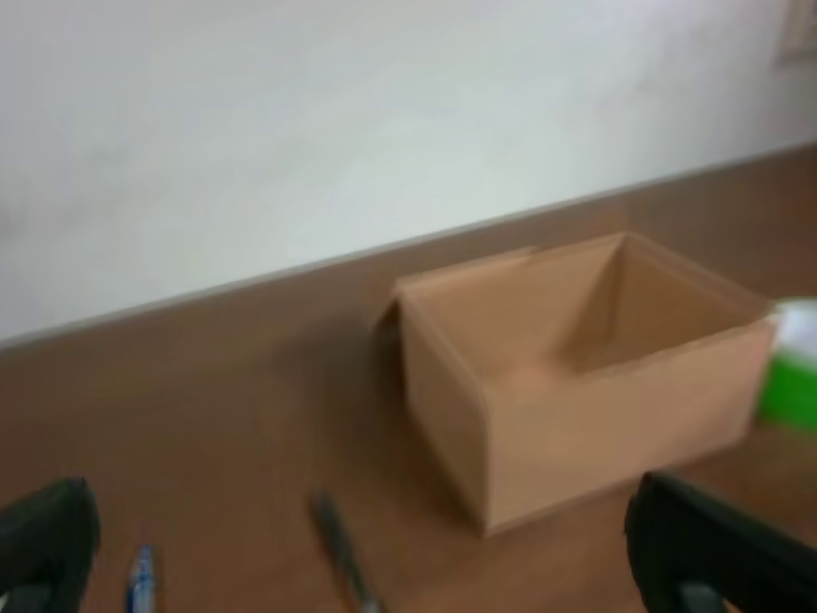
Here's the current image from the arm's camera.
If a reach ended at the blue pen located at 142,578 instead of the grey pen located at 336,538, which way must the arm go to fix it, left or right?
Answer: right
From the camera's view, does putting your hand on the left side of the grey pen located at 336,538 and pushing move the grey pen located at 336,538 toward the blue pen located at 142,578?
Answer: no
